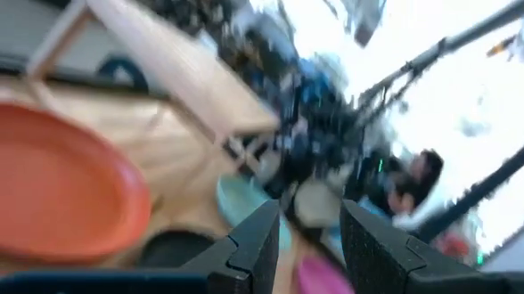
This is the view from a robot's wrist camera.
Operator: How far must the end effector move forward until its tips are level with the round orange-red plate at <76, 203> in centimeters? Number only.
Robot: 16.9
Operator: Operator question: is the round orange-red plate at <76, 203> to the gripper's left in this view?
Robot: yes
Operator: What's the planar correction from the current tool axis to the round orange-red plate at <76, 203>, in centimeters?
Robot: 23.2 left and 8.7 down
